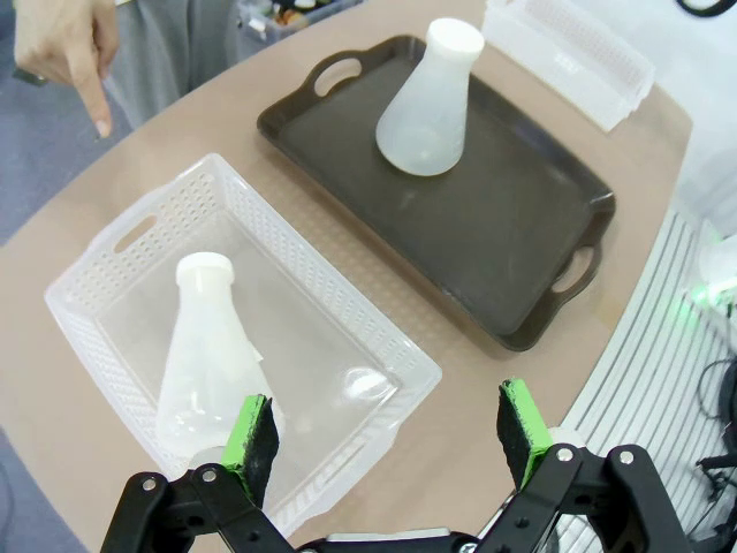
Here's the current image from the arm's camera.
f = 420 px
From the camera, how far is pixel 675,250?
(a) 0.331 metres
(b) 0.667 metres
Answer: b
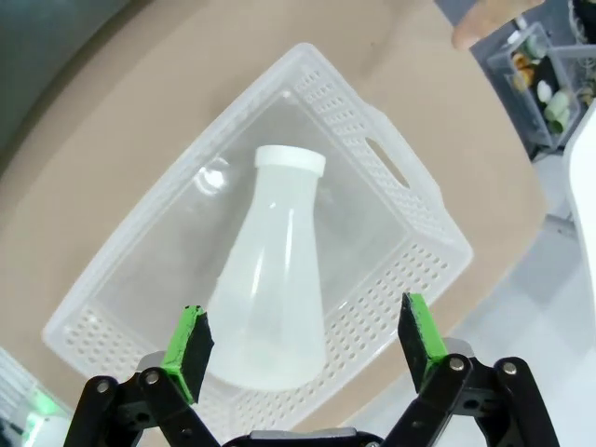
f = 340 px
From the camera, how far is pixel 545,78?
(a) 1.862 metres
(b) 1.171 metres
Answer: b
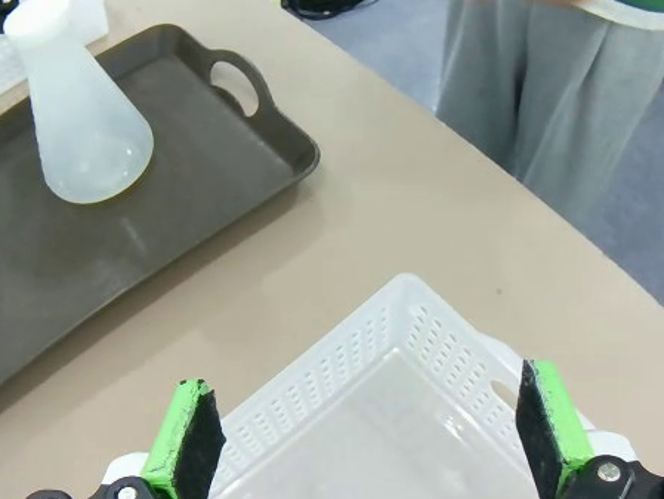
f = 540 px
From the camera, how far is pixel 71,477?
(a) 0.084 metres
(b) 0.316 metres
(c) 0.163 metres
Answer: b
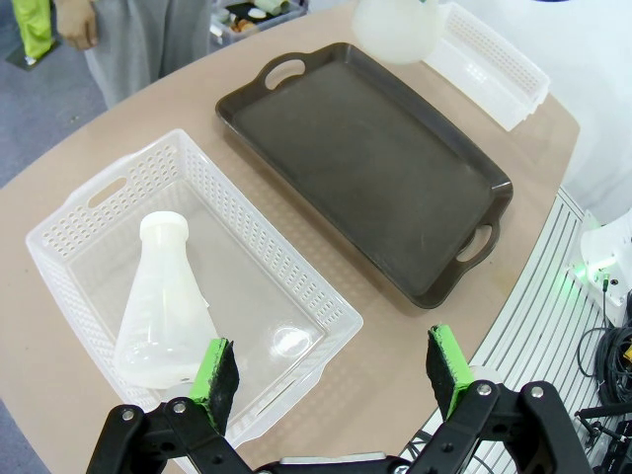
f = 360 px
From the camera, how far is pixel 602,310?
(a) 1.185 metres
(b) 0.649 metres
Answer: b
